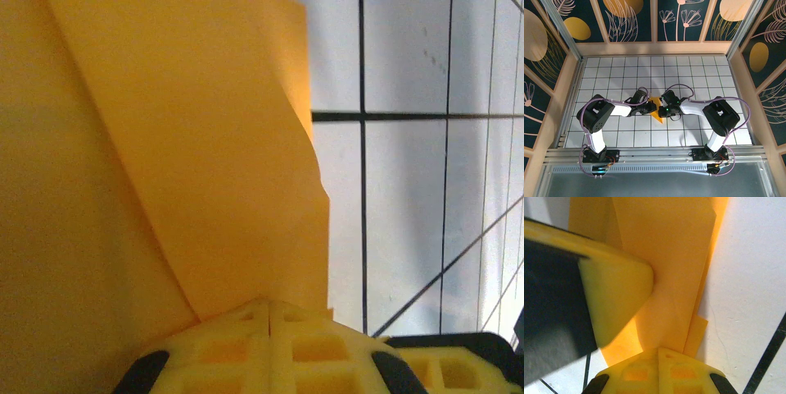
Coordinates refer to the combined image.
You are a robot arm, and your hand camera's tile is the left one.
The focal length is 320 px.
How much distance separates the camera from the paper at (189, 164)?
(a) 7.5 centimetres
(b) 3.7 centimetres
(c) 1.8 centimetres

(a)

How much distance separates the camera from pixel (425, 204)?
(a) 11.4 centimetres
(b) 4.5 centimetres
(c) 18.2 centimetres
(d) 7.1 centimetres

(c)

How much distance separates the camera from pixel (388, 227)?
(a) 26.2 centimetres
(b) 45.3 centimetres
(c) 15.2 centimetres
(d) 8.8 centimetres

(c)

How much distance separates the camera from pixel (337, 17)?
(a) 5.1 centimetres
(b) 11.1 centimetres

(b)

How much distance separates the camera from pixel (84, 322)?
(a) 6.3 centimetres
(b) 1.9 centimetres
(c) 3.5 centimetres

(a)

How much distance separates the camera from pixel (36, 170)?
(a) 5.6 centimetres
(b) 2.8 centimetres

(a)

